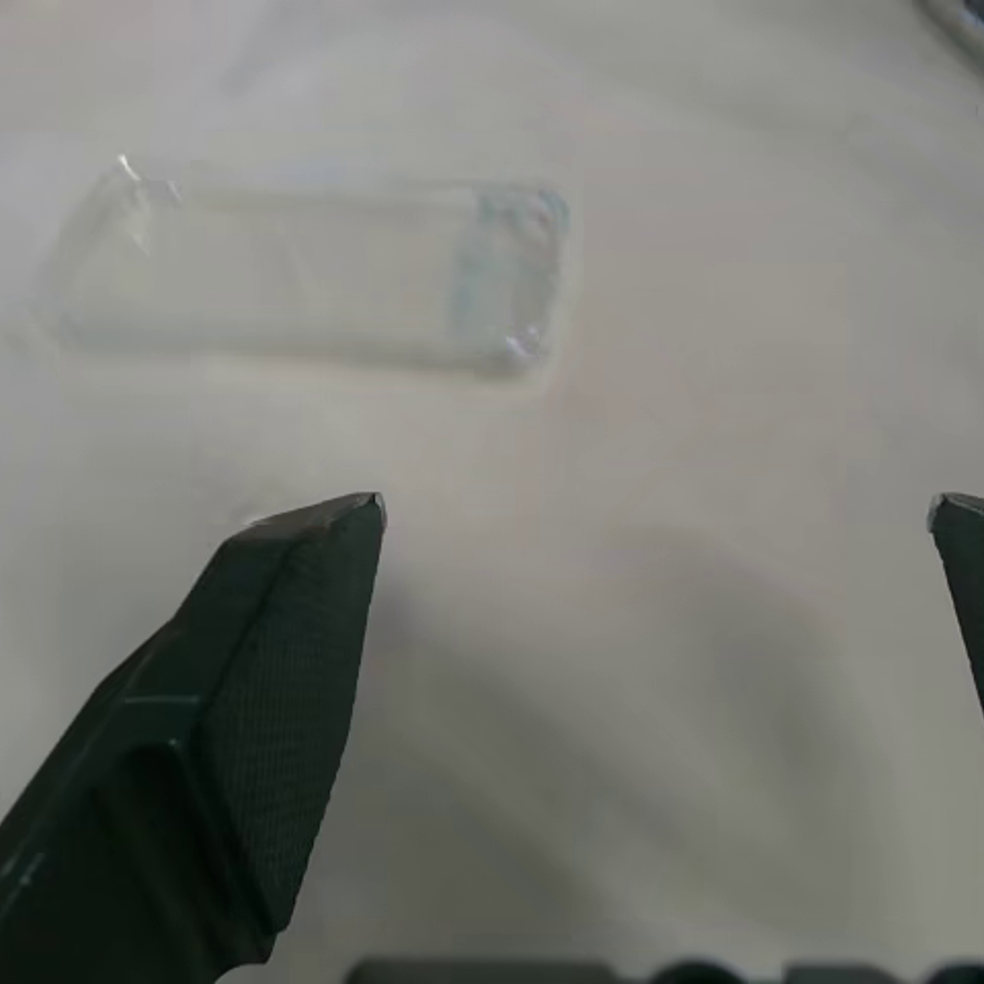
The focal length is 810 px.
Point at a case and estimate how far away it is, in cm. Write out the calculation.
Pixel: (306, 269)
Edge pixels: (51, 249), (559, 283)
Span in the image = sqrt((559 - 51)^2 + (283 - 249)^2) = 509 px
Physical span ≈ 11.9 cm
Distance from the camera = focal length * physical span / span in the image = 810 * 11.9 / 509 = 18.9 cm
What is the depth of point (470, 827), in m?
0.12
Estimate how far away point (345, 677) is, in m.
0.09
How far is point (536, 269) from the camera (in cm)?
19.0
